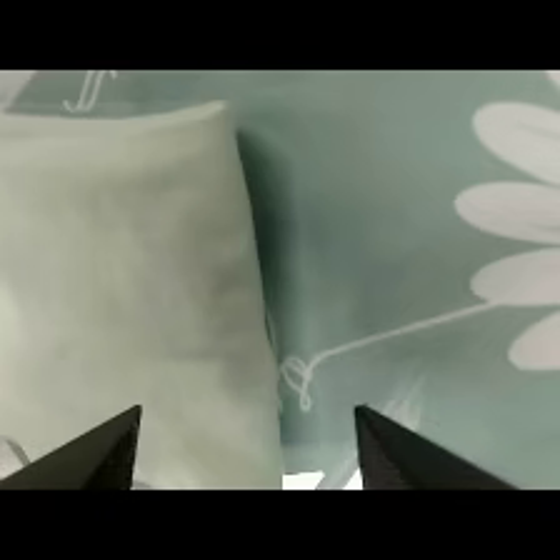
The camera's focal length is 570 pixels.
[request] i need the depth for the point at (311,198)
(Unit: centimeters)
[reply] 17.0 centimeters
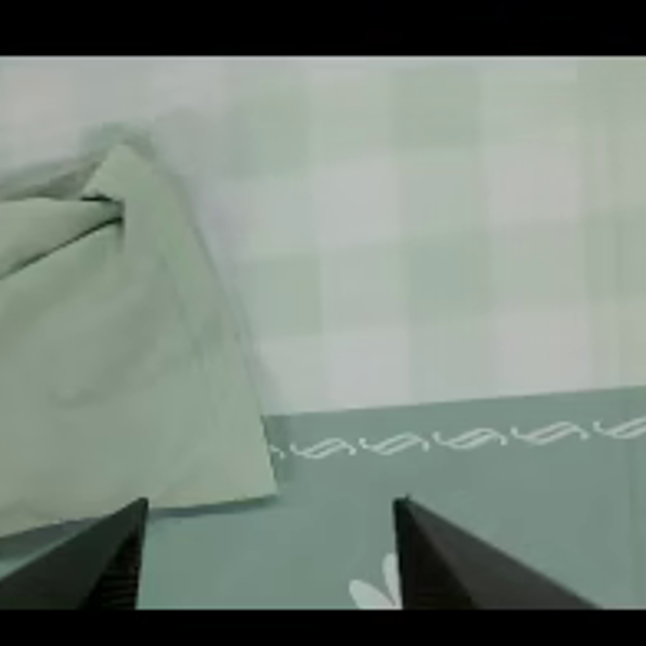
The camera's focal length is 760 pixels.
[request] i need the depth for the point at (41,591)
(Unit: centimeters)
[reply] 12.9 centimeters
